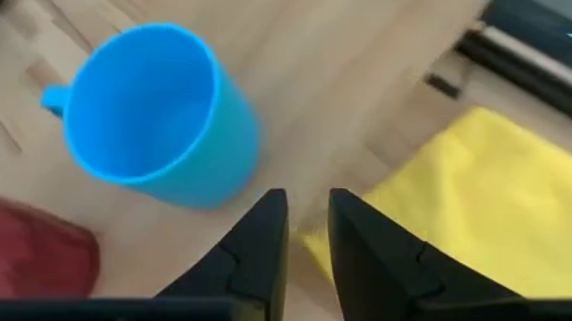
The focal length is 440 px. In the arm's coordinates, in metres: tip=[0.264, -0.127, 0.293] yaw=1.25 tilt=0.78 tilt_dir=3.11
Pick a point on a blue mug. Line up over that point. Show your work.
Blue mug: pixel (161, 132)
Going straight down, the gripper lands at: (380, 278)
Error right in the picture ≈ -0.135 m
Error up in the picture ≈ 0.092 m
Picture right, in the arm's axes = (cos(yaw), sin(yaw)) = (cos(1.25), sin(1.25)) = (0.315, 0.949)
Picture up, in the arm's axes = (-sin(yaw), cos(yaw)) = (-0.949, 0.315)
Move = error right × picture right + error up × picture up = -0.135 × (0.315, 0.949) + 0.092 × (-0.949, 0.315) = (-0.130, -0.099) m
Goal = tip + move = (0.264, -0.127) + (-0.130, -0.099) = (0.134, -0.226) m
Length of the move = √((-0.130)² + (-0.099)²) = 0.163 m
Lined up before the move (within 0.02 m)? 0.163 ≥ 0.02, so no
